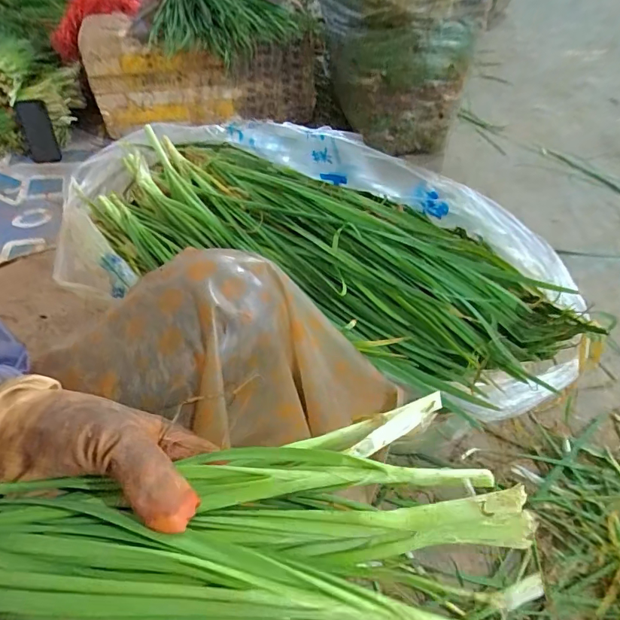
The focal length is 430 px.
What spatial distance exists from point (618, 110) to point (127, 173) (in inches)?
53.08

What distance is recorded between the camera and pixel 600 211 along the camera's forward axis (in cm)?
104.1

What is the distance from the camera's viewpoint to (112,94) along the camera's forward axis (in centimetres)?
113.3

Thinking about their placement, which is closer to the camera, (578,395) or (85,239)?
(85,239)

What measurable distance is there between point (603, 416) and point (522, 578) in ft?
0.988

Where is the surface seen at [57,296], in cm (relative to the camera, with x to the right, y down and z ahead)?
(-48.8, -2.5, 83.8)

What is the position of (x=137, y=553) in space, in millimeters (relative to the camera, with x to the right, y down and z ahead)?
(-74, 104, 185)

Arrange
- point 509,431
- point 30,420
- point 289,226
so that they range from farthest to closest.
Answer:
point 509,431 > point 289,226 > point 30,420

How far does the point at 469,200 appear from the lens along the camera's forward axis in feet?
1.702

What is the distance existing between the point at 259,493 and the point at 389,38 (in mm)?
1078

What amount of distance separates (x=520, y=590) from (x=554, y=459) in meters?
0.195

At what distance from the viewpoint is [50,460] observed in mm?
208

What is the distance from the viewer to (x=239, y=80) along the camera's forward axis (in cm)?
111.7

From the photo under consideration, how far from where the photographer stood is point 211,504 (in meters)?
0.198

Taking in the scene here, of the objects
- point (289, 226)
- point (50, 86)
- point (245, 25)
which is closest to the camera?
point (289, 226)

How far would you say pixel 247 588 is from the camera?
0.172m

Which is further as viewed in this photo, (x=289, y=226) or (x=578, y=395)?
(x=578, y=395)

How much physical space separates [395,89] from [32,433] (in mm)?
1131

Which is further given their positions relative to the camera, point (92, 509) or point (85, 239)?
point (85, 239)

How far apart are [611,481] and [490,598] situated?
0.253 metres

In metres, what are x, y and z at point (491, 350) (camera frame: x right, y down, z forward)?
(0.178, 0.039, 0.425)

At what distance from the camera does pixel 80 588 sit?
0.187 meters

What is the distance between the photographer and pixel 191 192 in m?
0.533
